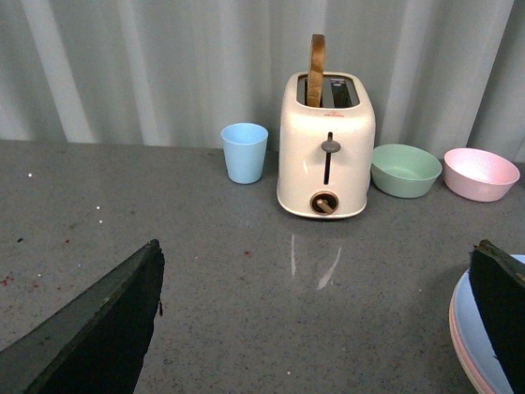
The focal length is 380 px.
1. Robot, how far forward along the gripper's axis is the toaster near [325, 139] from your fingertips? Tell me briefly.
The toaster near [325, 139]: 36.1 cm.
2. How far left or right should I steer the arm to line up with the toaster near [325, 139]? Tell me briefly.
Roughly 4.9 cm to the right.
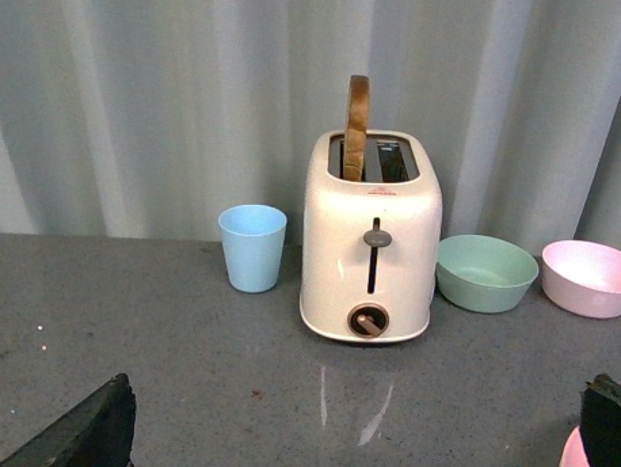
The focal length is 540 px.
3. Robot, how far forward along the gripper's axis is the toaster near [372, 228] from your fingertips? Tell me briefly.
The toaster near [372, 228]: 36.0 cm.
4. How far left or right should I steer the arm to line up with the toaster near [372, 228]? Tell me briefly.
Roughly 4.9 cm to the right.
